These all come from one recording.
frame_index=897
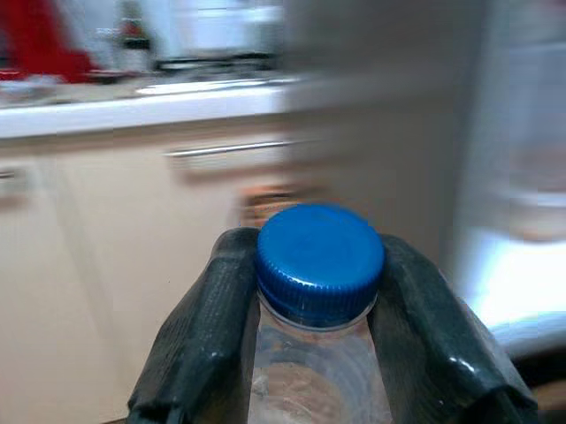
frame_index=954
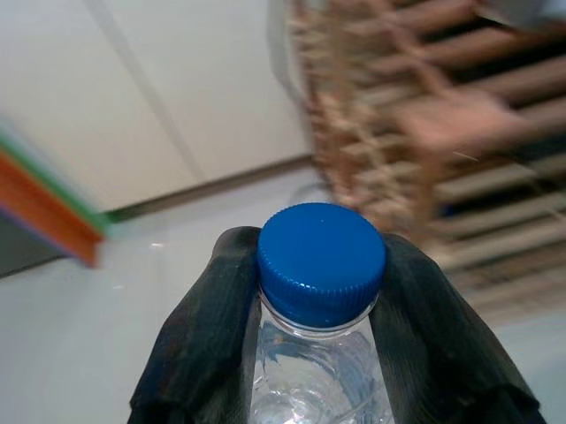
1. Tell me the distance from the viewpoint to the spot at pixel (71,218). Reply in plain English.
The spot at pixel (71,218) sits about 0.835 meters away.
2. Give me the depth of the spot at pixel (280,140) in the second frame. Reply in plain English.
Its depth is about 0.838 meters.
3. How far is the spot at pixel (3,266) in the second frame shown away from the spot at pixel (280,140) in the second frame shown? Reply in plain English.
Around 0.746 meters, point to point.
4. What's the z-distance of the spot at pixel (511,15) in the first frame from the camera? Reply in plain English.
0.173 meters or so.
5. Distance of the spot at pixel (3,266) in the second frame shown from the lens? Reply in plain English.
Close to 0.882 meters.
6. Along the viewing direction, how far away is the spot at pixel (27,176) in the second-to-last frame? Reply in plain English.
Its depth is about 0.568 meters.
